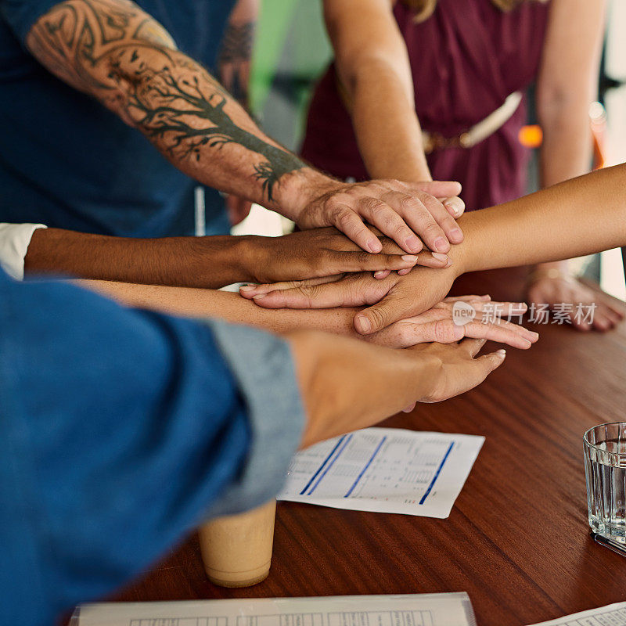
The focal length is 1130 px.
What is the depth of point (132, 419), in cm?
88.2
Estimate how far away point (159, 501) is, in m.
0.888
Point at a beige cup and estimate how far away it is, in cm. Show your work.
Position in the image: (239, 547)
Endpoints: (211, 581), (275, 501)
Size in the image = √((275 − 211)² + (581 − 501)²) = 102 px
Actual size ≈ 10.8 cm
Distance = focal length × actual size ÷ size in the image = 1130 × 10.8 ÷ 102 = 119.6 cm
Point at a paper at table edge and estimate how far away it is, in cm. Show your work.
Position in the image: (394, 501)
Endpoints: (283, 487), (471, 469)
Size in the image = √((471 − 283)² + (487 − 469)²) = 189 px
Actual size ≈ 22.2 cm
Distance = focal length × actual size ÷ size in the image = 1130 × 22.2 ÷ 189 = 132.7 cm
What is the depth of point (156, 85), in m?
1.657
